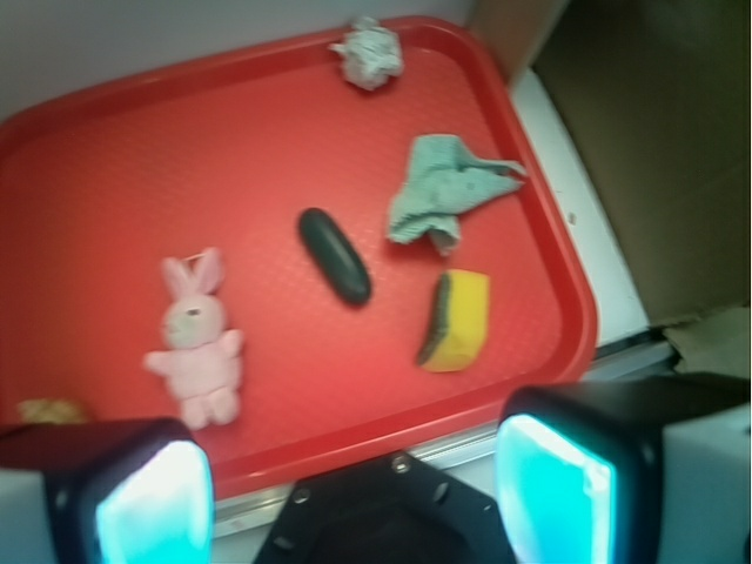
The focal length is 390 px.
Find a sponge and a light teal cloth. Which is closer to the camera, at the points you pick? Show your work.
Sponge: pixel (458, 331), depth ≈ 21.7 cm
Light teal cloth: pixel (448, 182), depth ≈ 24.4 cm
Depths: 21.7 < 24.4
Closer: sponge
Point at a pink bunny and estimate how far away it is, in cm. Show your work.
Location: (202, 369)
Edge pixels: (163, 336), (242, 341)
Size in pixels = √((242 - 163)² + (341 - 336)²) = 79 px
Physical size ≈ 4.4 cm
Depth = focal length × physical size / size in pixels = 390 × 4.4 / 79 = 21.7 cm
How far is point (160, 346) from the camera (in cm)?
24.3
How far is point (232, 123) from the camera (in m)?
0.28
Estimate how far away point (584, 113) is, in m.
0.28
